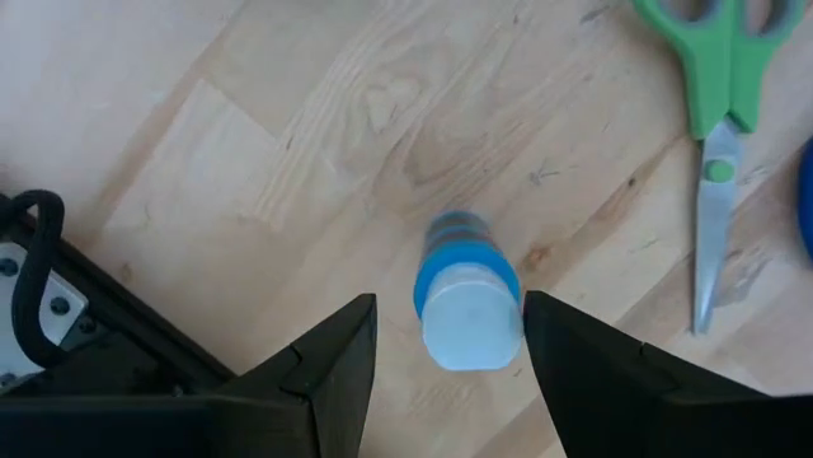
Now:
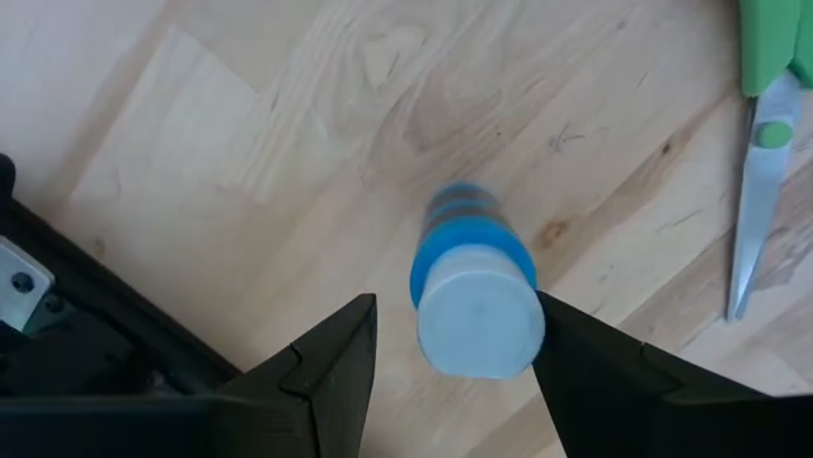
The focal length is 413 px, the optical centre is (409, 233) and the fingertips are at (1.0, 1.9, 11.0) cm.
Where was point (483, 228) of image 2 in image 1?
[475, 249]
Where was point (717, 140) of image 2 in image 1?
[673, 175]
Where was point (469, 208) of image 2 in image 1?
[462, 232]
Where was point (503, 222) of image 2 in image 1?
[492, 244]
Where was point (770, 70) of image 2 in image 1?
[711, 117]
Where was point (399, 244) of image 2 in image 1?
[401, 266]
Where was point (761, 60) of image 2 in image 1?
[703, 108]
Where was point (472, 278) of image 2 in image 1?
[467, 287]
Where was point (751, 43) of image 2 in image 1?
[694, 95]
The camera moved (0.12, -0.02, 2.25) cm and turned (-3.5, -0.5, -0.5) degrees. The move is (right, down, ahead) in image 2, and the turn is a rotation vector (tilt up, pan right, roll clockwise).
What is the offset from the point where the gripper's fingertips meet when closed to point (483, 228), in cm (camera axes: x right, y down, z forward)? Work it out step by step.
Same point in image 1: (475, 249)
Lens distortion: small
With the camera's turn undone = (475, 249) rotated by (3.5, 0.5, 0.5) degrees = (479, 224)
Shift in x = 479 − 483 = -4 px, too small to triangulate
Estimated depth ≈ 10.4 cm
Right of the camera = (x − centre x) × depth / focal length = (483 − 409) × 10.4 / 413 = 1.9 cm
Down from the camera = (y − centre y) × depth / focal length = (228 − 233) × 10.4 / 413 = -0.1 cm
Offset = (right, down, depth) − fingertips = (1.9, -0.1, 10.4) − (1.0, 1.9, 11.0) = (0.9, -2.0, -0.6) cm
Between the fingers? no
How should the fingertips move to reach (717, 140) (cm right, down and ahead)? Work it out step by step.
Same point in image 1: (673, 175)
Lens distortion: small
With the camera's turn undone = (673, 175) rotated by (3.5, 0.5, 0.5) degrees = (682, 151)
Shift in x = 682 − 717 = -35 px
Pixels from centre = 682 − 409 = 273 px
Depth = (focal length × move right − pixels from centre × move ahead) / shift = (413 × 0.12 − 273 × 2.25) / (-35) = (49.56 − 614.25) / (-35) = -564.69 / (-35) = 16.1 cm
Right of the camera ≈ 12.2 cm
Down from the camera ≈ -3.7 cm
Offset = (right, down, depth) − fingertips = (12.2, -3.7, 16.1) − (1.0, 1.9, 11.0) = (11.2, -5.6, 5.1) cm
Between the fingers? no
